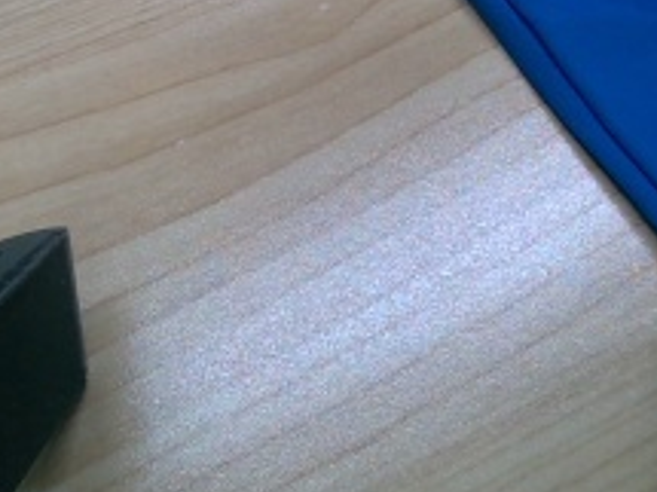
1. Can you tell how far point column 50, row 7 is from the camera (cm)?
13.0
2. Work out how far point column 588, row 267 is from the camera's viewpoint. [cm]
10.5
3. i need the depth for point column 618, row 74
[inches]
4.6
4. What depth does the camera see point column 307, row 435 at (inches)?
3.8
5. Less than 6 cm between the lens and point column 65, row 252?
No.
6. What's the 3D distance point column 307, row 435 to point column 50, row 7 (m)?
0.097
